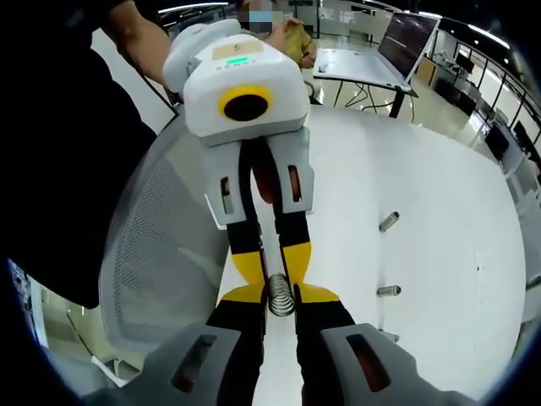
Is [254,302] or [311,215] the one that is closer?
[254,302]

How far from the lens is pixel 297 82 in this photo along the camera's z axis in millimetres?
71

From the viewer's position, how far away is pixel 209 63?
0.062 meters

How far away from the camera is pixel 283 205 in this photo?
4.93 inches

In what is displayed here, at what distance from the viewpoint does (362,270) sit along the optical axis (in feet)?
0.851

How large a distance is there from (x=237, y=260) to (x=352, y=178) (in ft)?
1.009

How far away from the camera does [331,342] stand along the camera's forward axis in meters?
0.048

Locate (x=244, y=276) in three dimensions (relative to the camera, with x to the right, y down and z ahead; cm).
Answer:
(-2.5, 5.1, 12.3)

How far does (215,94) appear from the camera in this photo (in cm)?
6.8

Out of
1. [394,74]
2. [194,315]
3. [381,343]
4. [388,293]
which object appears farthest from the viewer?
[394,74]

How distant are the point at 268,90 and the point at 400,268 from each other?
0.328m

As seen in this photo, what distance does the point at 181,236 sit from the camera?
0.949 ft

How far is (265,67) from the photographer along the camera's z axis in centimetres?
6.1

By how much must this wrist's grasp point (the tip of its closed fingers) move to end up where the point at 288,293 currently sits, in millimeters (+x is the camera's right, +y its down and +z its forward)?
(3, -1, -11)

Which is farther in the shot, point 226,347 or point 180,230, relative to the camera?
point 180,230

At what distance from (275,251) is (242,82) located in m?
0.259

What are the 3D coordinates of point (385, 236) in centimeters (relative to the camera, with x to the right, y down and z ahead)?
(19.6, 5.4, 28.1)

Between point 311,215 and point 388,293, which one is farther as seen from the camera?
point 311,215

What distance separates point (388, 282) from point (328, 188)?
210 millimetres

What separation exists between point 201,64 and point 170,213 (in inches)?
10.45

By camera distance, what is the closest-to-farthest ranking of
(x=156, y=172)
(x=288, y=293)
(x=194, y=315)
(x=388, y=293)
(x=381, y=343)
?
(x=381, y=343) < (x=288, y=293) < (x=388, y=293) < (x=156, y=172) < (x=194, y=315)

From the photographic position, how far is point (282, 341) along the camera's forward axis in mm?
217

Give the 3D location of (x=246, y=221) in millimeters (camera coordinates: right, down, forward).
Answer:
(-22, 10, 123)

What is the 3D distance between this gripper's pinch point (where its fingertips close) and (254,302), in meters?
0.044

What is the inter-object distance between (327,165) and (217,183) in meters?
0.295

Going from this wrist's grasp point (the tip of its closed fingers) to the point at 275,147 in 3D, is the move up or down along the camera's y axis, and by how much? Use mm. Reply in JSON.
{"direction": "up", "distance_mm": 104}

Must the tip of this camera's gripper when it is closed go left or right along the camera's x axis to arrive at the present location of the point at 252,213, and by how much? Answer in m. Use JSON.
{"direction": "left", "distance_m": 0.023}
